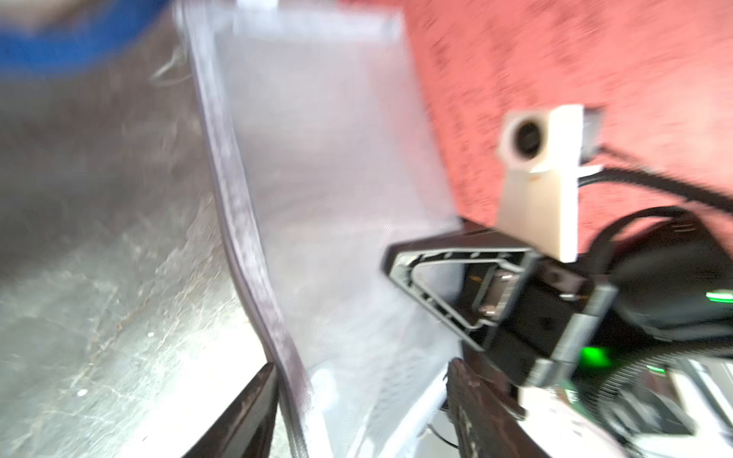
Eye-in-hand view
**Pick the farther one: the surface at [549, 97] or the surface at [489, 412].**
The surface at [549, 97].

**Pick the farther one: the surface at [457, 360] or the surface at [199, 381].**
The surface at [199, 381].

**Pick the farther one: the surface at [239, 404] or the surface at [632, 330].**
The surface at [632, 330].

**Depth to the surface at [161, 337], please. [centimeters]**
18.1 cm.

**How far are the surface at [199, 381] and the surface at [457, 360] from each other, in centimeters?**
19.9 cm.

